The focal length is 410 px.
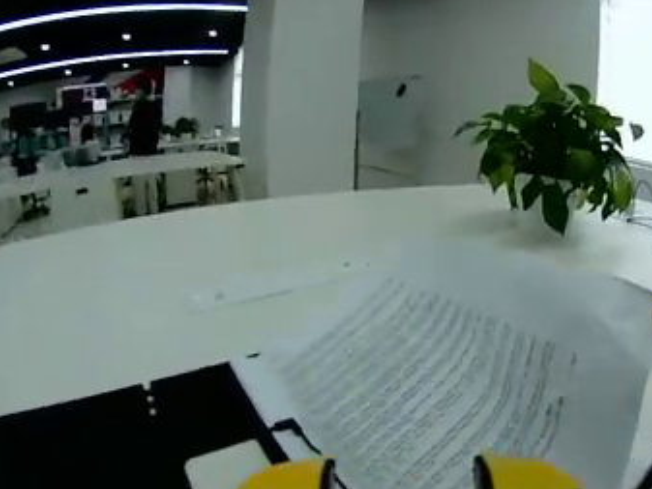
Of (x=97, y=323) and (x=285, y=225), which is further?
(x=285, y=225)

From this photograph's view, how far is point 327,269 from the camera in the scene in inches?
23.32

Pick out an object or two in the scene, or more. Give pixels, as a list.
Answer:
- raised page (459, 368)

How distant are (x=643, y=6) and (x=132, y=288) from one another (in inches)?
107.77

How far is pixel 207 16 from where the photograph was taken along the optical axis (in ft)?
17.44

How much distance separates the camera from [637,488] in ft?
0.57

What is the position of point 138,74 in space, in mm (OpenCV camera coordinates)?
(-3206, -2791, 5839)

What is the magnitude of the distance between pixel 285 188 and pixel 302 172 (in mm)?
172

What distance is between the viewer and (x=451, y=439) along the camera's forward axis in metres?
0.23

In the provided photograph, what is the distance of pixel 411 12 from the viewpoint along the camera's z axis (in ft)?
10.53

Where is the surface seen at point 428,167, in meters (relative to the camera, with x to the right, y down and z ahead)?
(0.815, -0.636, 3.196)

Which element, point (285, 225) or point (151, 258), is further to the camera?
point (285, 225)

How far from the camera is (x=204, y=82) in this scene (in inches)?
251.23

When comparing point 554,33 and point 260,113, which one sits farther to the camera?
point 260,113

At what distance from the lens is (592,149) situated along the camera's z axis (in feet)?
2.19

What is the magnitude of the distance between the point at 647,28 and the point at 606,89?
1.651ft

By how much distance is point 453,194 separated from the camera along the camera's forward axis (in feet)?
4.13

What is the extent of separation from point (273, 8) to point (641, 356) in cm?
295.9
